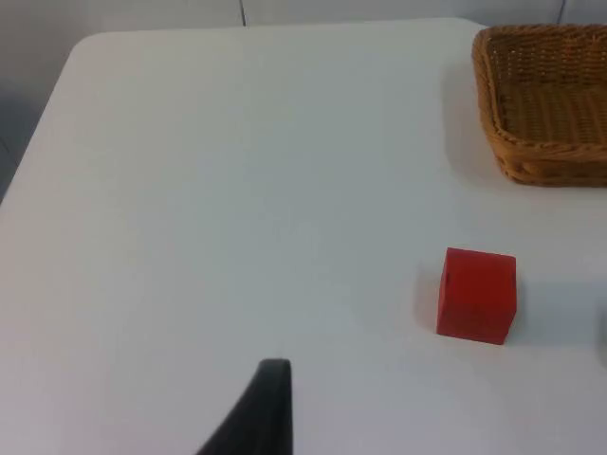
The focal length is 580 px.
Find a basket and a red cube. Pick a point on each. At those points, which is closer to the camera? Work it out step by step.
Basket: pixel (541, 73), depth ≈ 61.1 cm
Red cube: pixel (477, 299), depth ≈ 40.8 cm
Compare the depths: 40.8 < 61.1
Answer: red cube
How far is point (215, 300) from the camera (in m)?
0.47
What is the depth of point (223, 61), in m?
0.69
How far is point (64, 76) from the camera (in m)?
0.69
